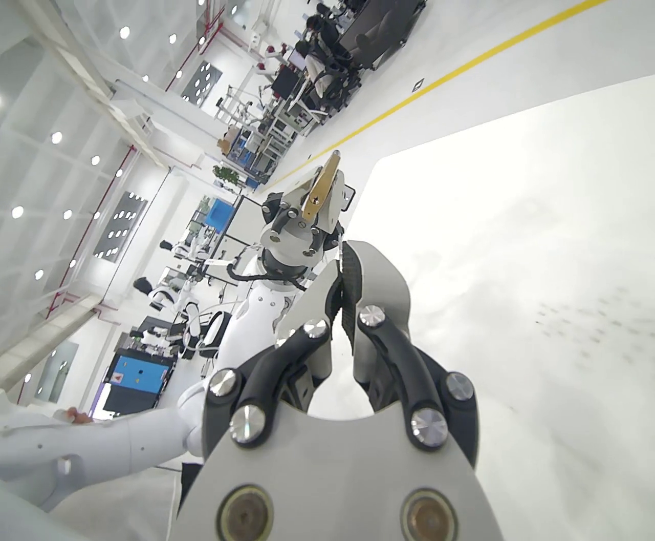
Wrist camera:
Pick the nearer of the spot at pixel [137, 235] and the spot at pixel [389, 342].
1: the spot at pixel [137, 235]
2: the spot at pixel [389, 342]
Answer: 2
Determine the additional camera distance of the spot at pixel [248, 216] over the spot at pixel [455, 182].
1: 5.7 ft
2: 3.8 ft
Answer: 1
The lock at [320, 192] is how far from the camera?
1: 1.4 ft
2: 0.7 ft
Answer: 2
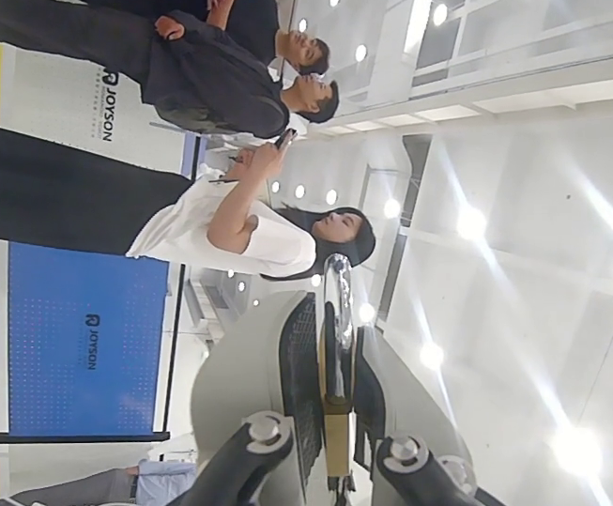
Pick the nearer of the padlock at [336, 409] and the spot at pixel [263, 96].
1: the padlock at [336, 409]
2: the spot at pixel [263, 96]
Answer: 1
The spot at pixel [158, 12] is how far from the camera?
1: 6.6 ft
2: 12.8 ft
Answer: 1
